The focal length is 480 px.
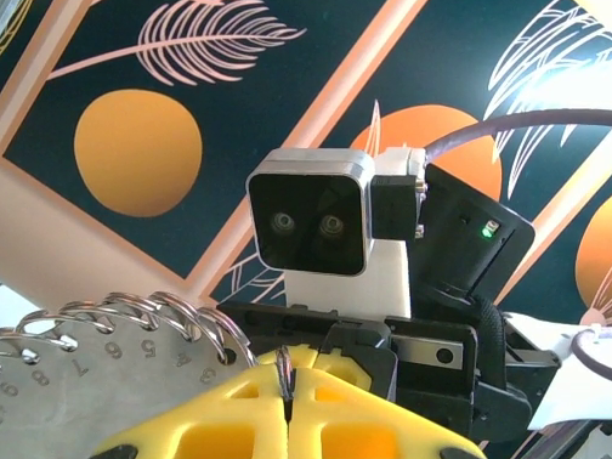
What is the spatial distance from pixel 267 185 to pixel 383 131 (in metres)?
0.51

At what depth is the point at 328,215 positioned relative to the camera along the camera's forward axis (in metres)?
0.17

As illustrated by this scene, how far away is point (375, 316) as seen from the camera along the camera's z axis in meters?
0.20

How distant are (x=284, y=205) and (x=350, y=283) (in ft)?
0.14

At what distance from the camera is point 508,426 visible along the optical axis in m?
0.27

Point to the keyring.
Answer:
[38, 406]

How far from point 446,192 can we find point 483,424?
0.13 meters

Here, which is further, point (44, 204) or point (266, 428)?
point (44, 204)

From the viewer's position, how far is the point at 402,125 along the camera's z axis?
653 millimetres

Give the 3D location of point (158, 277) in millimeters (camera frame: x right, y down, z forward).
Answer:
(-215, 70, 690)

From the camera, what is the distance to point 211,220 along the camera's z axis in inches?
26.61

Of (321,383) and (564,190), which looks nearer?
(321,383)

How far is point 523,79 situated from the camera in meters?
0.64

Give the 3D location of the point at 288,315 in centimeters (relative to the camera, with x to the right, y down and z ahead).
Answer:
(-0.7, 3.4, 18.9)

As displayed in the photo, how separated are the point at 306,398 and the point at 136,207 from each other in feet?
2.09

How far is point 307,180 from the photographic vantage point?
16.6cm

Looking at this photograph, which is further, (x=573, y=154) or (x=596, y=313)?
(x=596, y=313)

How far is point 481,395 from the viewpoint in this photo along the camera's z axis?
10.28 inches
